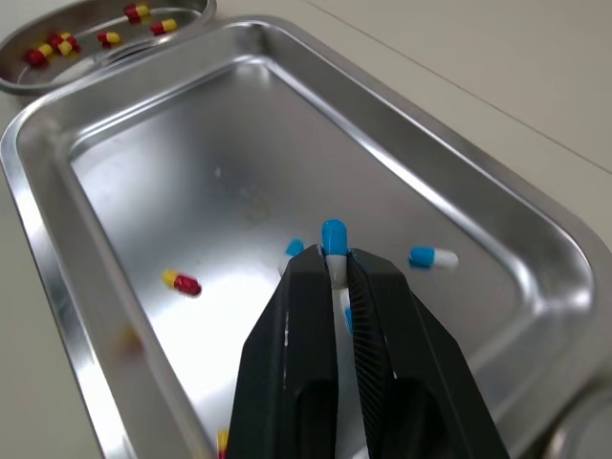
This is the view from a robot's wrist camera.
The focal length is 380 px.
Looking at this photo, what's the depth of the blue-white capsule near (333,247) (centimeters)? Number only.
10.4
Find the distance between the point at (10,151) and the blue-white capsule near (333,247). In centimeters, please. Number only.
21.7
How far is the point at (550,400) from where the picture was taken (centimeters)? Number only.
13.0
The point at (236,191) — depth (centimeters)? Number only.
22.3
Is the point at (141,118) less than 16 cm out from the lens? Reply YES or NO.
NO
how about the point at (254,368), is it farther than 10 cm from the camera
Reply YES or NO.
NO
